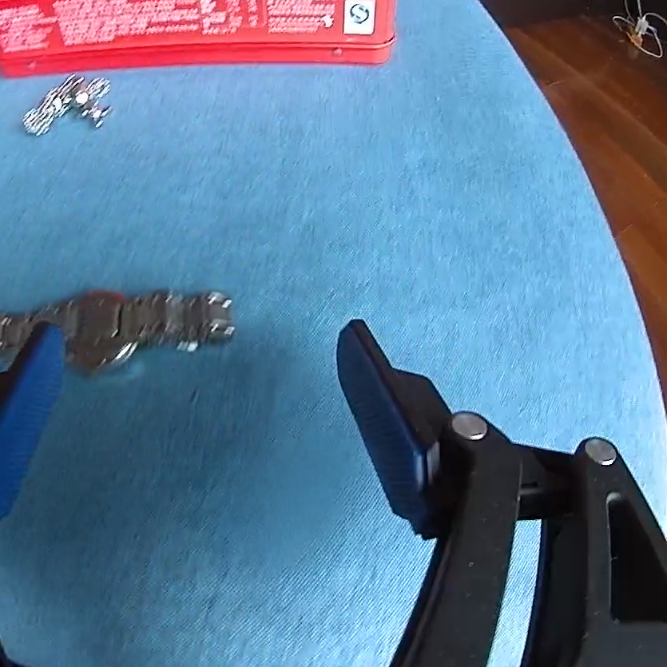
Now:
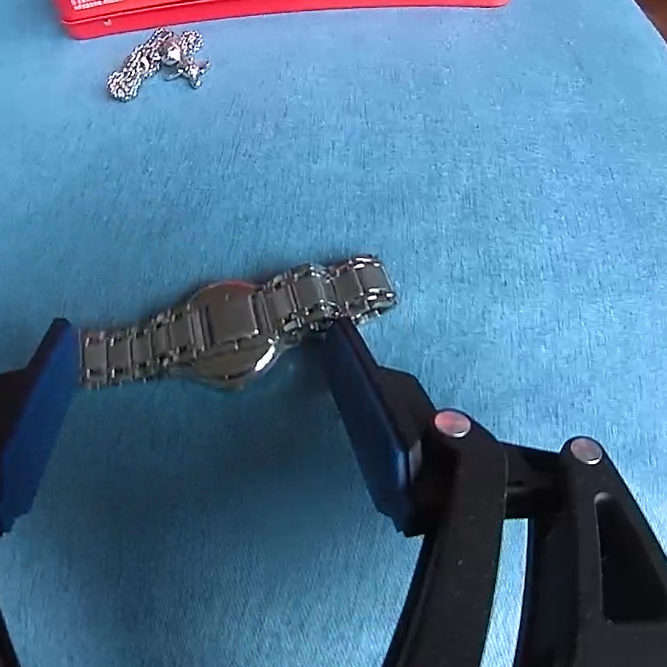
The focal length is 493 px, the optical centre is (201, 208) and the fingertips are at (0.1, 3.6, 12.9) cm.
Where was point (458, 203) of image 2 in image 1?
[299, 230]
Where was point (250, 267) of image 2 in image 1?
[120, 277]
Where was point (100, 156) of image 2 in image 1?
[10, 183]
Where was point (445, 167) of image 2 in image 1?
[292, 201]
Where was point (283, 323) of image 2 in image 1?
[139, 330]
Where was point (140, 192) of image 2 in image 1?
[40, 214]
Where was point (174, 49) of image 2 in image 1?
[82, 94]
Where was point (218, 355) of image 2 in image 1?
[86, 348]
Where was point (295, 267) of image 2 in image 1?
[157, 288]
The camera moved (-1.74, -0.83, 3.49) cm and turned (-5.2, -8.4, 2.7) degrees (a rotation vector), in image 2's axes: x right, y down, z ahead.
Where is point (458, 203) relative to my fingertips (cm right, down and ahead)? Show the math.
In image 1: (299, 230)
Lens distortion: too large to triangulate
Depth by eye ≈ 13.8 cm
Right of the camera ≈ 8.0 cm
Down from the camera ≈ -0.2 cm
From the fingertips = (right, down, depth) - fingertips = (8.0, -0.2, 13.8) - (0.1, 3.6, 12.9) = (7.9, -3.8, 0.9) cm
Would closing now pinch that exact spot? no
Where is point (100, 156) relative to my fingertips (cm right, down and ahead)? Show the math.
In image 1: (10, 183)
Lens distortion: too large to triangulate
Depth by eye ≈ 19.6 cm
Right of the camera = (x - centre x) × depth / focal length = (100 - 201) × 19.6 / 493 = -4.0 cm
Down from the camera = (y - centre y) × depth / focal length = (156 - 208) × 19.6 / 493 = -2.1 cm
From the fingertips = (right, down, depth) - fingertips = (-4.0, -2.1, 19.6) - (0.1, 3.6, 12.9) = (-4.1, -5.7, 6.7) cm
Would closing now pinch that exact spot? no
